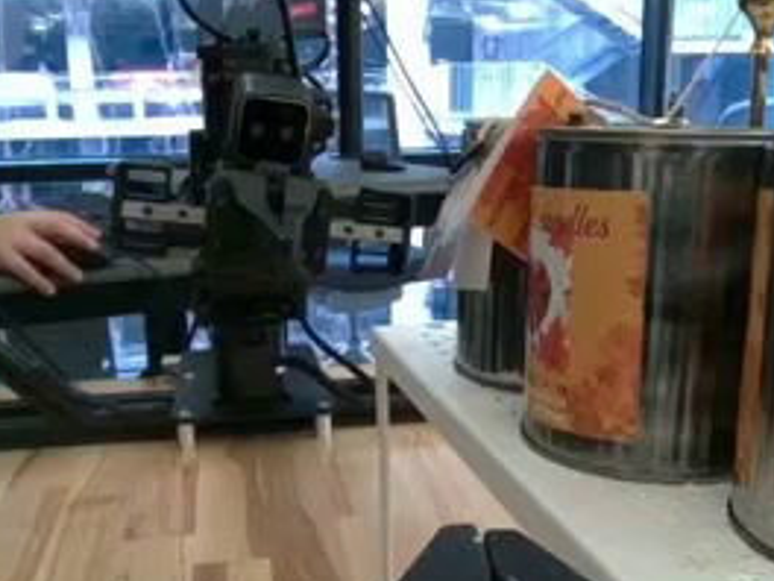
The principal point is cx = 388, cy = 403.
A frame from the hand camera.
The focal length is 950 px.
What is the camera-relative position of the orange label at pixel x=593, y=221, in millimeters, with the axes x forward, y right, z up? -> (245, 48, 46)
